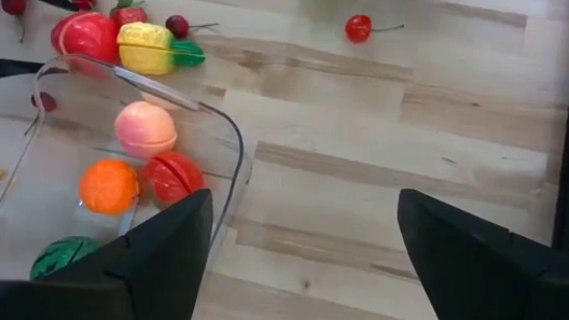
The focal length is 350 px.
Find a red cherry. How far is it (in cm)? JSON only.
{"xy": [359, 25], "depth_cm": 33.2}
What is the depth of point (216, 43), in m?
0.361
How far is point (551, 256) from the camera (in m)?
0.065
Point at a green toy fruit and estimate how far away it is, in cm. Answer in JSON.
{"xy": [71, 248], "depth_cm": 29.0}
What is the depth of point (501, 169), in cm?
32.3
